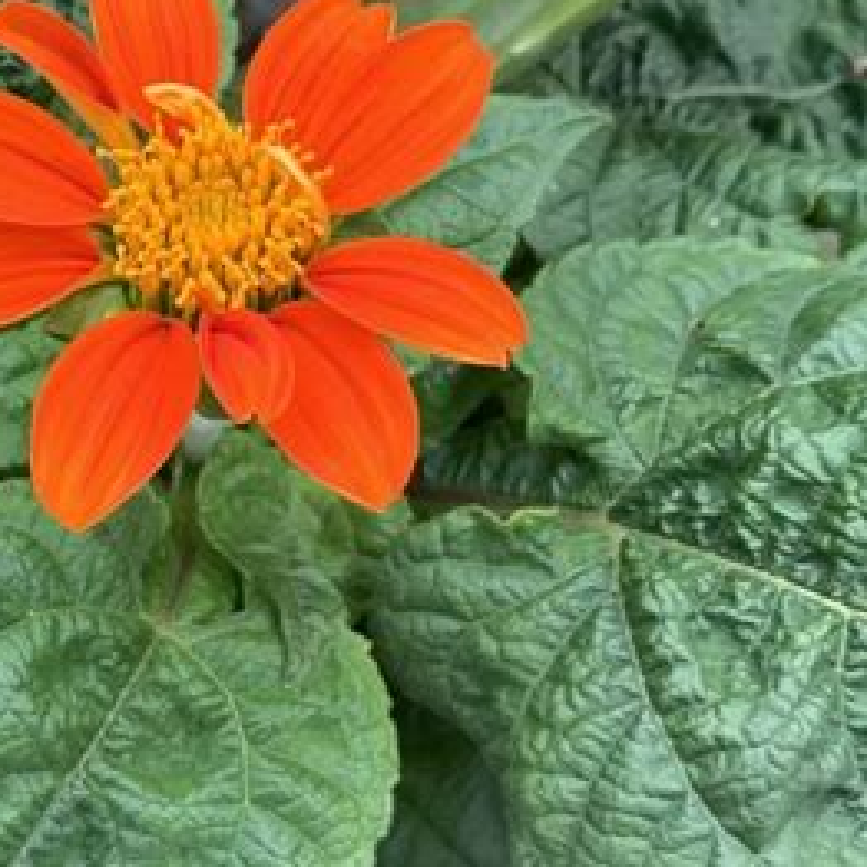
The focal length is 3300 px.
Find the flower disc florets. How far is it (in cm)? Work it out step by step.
Location: (213, 210)
Edge pixels: (114, 150), (299, 276)
Apparent span = sqrt((299 - 114)^2 + (276 - 150)^2) = 224 px
True span ≈ 2.4 cm
Depth = focal length * true span / apparent span = 3300 * 2.4 / 224 = 35.4 cm
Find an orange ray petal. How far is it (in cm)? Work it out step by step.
Location: (110, 415)
Edge pixels: (54, 514), (167, 319)
Apparent span = sqrt((167 - 54)^2 + (514 - 319)^2) = 225 px
True span ≈ 2.3 cm
Depth = focal length * true span / apparent span = 3300 * 2.3 / 225 = 33.7 cm
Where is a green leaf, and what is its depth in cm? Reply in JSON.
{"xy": [67, 809], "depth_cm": 37.6}
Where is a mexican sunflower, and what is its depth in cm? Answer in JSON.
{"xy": [203, 233], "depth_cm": 34.8}
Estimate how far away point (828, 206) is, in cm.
46.7
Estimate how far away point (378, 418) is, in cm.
33.7
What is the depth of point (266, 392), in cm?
32.9
